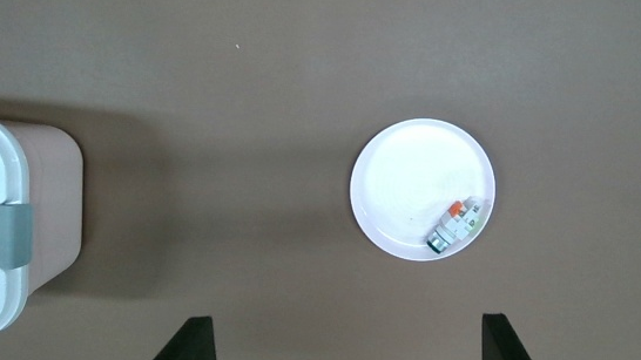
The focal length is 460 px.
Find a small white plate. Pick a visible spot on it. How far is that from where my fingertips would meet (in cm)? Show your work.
Where the fingertips would meet: at (348, 324), depth ≈ 16.4 cm
Small white plate: at (424, 163), depth ≈ 58.7 cm
Ahead = object depth - fingertip depth = 58.7 - 16.4 = 42.3 cm
Right of the fingertips ≈ 7.0 cm
Down from the fingertips ≈ -5.4 cm
Total distance = sqrt(ahead^2 + right^2 + down^2) = sqrt(42.3^2 + 7.0^2 + (-5.4)^2) = 43.2 cm
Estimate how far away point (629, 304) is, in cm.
61.3
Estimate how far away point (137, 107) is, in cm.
58.5
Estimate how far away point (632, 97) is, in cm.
57.9
